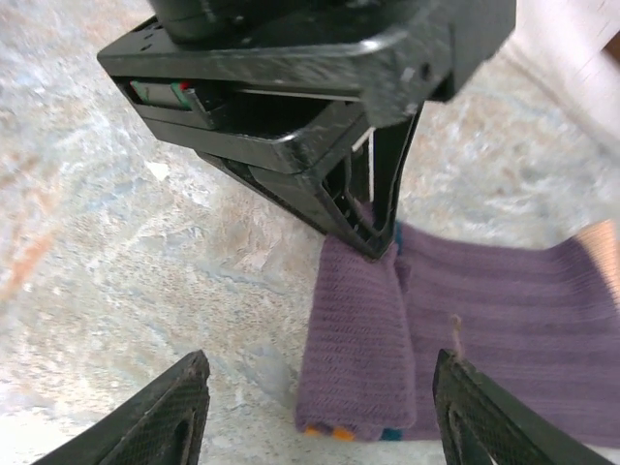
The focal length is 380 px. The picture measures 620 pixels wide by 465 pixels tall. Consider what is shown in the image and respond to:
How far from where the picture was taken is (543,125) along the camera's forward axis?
25.7 centimetres

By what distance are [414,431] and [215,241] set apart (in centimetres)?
11.5

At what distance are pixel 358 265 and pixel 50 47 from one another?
20.9cm

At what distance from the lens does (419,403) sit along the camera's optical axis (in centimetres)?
15.1

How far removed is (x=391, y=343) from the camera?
13.5cm

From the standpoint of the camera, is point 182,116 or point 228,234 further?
point 228,234

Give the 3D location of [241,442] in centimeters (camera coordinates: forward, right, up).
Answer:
(14.0, -2.7, -7.8)

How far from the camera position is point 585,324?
0.176 metres

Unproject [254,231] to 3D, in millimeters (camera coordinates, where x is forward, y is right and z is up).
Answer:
(180, -28, 1)

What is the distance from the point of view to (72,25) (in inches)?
8.60

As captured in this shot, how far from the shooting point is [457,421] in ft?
0.265

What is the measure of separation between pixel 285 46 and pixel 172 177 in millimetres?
140

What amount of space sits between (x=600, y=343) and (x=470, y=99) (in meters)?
0.166

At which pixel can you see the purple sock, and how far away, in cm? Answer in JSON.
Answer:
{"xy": [484, 320], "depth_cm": 17.7}

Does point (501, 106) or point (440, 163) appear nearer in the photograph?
point (440, 163)

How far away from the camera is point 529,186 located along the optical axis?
22.8 centimetres

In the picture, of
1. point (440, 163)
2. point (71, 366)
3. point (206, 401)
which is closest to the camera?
point (206, 401)

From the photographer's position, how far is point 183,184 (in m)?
0.184
